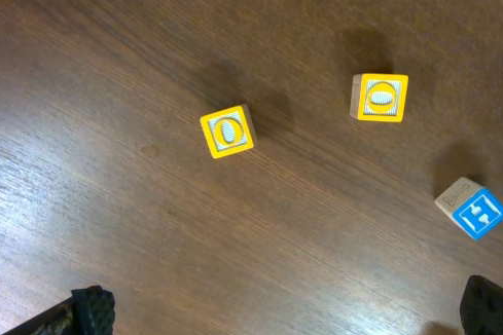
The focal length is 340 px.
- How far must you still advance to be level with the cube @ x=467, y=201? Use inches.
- Around 5 in
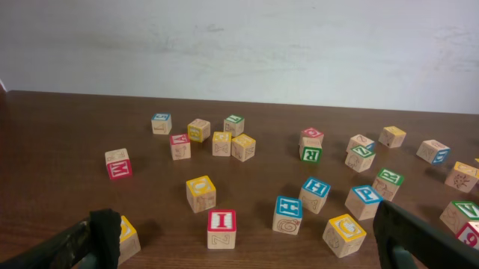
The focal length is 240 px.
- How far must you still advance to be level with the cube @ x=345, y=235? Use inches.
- Around 5 in
